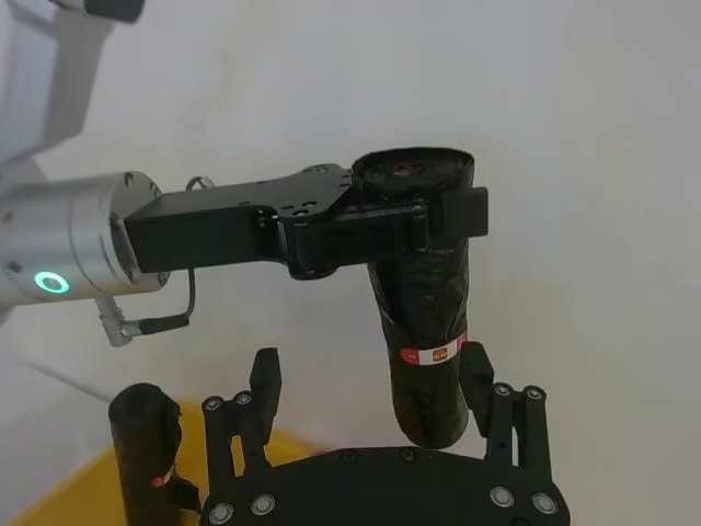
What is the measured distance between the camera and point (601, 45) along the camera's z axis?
10.19 inches

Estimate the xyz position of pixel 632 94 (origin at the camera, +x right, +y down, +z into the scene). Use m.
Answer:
(0.170, -0.102, 0.259)

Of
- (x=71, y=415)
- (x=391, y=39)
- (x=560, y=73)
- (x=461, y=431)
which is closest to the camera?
(x=461, y=431)

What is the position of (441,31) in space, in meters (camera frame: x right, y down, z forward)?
(0.061, -0.157, 0.290)

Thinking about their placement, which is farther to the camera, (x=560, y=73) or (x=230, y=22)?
(x=230, y=22)

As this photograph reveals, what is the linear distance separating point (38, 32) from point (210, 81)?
0.23m

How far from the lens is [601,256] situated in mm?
291

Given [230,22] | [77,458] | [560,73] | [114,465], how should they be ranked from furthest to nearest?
[77,458] > [114,465] > [230,22] > [560,73]

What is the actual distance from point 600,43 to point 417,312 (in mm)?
209

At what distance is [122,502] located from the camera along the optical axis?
38.9 cm

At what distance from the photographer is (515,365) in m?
0.34

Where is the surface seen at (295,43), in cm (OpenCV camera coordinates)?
(-4.4, -16.9, 32.9)

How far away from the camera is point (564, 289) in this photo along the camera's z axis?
1.008ft

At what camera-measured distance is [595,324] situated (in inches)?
11.98

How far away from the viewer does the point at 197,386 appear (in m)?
0.50

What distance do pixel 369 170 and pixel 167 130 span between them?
0.963 ft

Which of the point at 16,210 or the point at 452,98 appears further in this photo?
the point at 452,98

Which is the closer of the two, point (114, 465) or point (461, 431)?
point (461, 431)

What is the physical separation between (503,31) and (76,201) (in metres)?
0.27

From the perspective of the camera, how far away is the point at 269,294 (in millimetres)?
415

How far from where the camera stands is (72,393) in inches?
22.75

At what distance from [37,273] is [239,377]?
1.040 ft

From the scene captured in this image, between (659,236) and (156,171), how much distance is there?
0.42 meters
